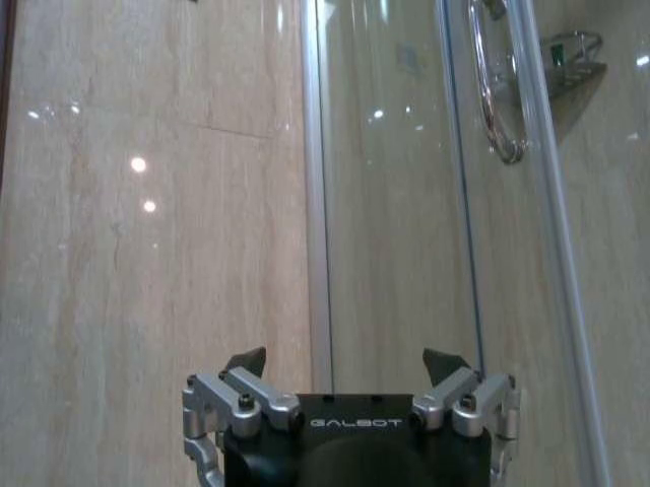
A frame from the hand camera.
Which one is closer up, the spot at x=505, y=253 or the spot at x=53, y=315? Comparing the spot at x=505, y=253 and the spot at x=53, y=315, the smaller distance from the camera belongs to the spot at x=505, y=253.
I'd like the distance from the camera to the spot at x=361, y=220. From the look of it, the spot at x=361, y=220 is 63.7 cm from the camera.
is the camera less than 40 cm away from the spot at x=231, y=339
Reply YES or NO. NO
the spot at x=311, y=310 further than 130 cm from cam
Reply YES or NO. NO
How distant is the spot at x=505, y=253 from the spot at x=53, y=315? The distance from the spot at x=53, y=315 to the spot at x=505, y=253 is 63.2 cm.
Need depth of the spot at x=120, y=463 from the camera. The distance from the camera to the spot at x=120, y=463 comes out to 51.7 cm.
